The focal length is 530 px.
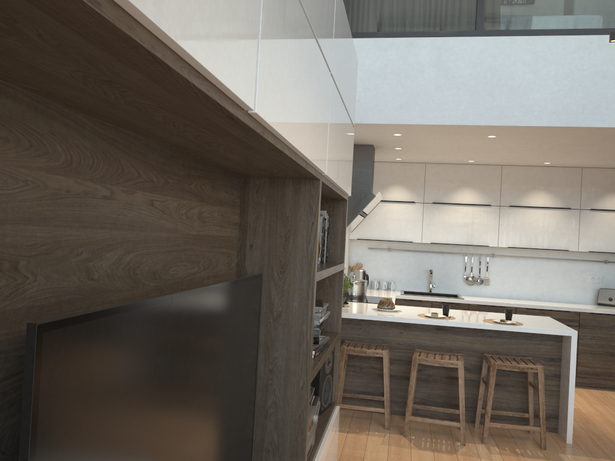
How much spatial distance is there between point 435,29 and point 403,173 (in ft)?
7.35

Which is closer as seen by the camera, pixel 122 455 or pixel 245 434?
pixel 122 455

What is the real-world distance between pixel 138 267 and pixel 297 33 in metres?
0.74

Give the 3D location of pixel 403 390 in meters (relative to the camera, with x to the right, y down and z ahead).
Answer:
(0.80, 1.34, 4.46)

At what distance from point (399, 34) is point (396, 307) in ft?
7.58

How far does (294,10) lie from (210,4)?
0.62 metres

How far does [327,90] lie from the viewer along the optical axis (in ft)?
6.45

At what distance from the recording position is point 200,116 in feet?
3.38

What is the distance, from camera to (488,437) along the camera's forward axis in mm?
4046

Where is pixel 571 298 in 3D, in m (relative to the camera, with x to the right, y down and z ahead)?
(3.11, 0.79, 6.27)

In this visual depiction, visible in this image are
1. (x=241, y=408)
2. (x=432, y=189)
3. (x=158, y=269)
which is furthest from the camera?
(x=432, y=189)

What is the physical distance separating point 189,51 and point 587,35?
4.24m

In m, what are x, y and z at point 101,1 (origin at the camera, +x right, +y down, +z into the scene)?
(-0.22, -0.24, 0.56)

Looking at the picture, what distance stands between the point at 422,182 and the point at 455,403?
9.06 feet

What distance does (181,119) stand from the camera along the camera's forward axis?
107 cm

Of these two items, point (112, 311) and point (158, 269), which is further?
point (158, 269)

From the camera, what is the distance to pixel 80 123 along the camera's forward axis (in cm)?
105

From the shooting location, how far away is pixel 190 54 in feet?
2.44

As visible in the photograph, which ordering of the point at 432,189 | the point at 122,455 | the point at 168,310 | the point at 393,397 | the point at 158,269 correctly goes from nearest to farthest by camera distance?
the point at 122,455
the point at 168,310
the point at 158,269
the point at 393,397
the point at 432,189

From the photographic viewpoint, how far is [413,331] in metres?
4.45

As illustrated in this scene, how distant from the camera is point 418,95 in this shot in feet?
14.0

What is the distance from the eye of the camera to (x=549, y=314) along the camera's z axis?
5758 millimetres
